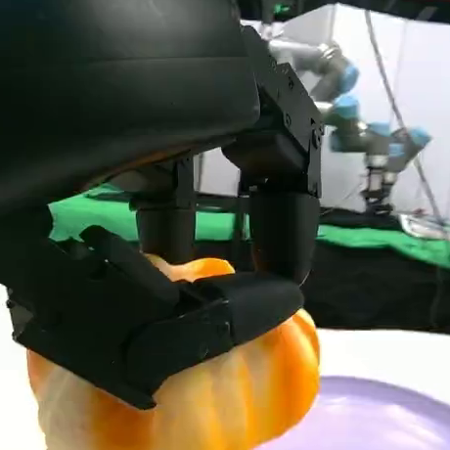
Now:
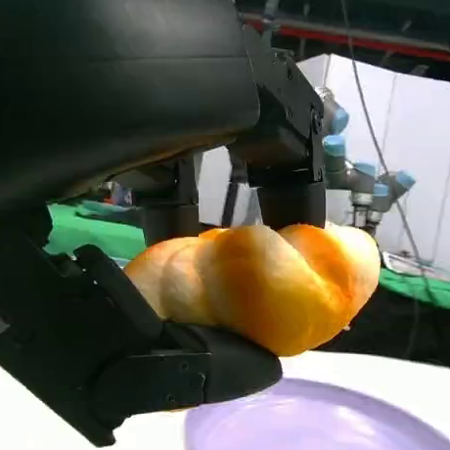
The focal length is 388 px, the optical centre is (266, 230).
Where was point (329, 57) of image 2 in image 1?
[333, 7]
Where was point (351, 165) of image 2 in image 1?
[365, 126]
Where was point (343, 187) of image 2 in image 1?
[357, 149]
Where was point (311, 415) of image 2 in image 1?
[354, 411]
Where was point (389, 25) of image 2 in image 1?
out of view
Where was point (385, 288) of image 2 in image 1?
[407, 256]
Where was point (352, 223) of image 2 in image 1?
[367, 187]
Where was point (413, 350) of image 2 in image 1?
[436, 316]
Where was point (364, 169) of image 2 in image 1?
[378, 130]
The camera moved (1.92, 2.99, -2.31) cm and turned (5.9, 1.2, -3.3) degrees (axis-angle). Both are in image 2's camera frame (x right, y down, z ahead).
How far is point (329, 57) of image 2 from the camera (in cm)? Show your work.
In image 1: (333, 7)
Lens distortion: small
Corrected for the turn = (333, 7) rotated by (-5.9, -1.2, 3.3) degrees = (332, 62)
Disparity in y = 62 - 57 = 5 px, too small to triangulate
Estimated depth ≈ 193.2 cm
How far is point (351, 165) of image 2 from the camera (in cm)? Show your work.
In image 1: (365, 126)
Lens distortion: small
Corrected for the turn = (365, 126) rotated by (-5.9, -1.2, 3.3) degrees = (359, 174)
Disparity in y = 174 - 165 = 9 px, too small to triangulate
Estimated depth ≈ 127.7 cm
